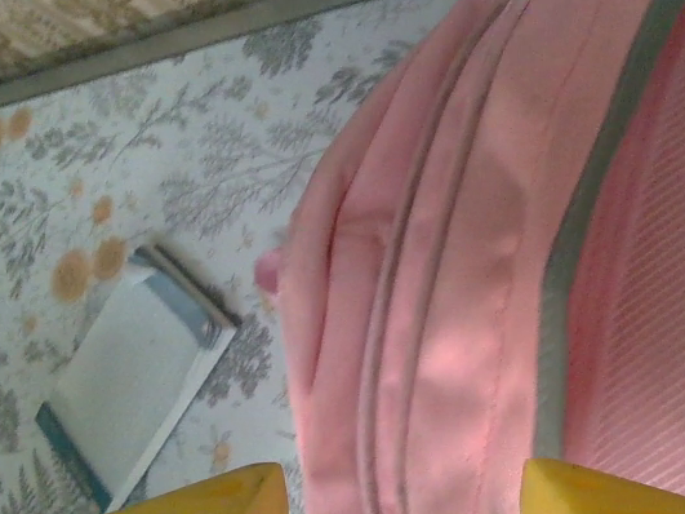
If the image were rotated by two quarter turns, would the book sit on the left or right?
Answer:
Right.
Pushing the book leftward: does that bring it nearer the image centre?
Answer:
No.
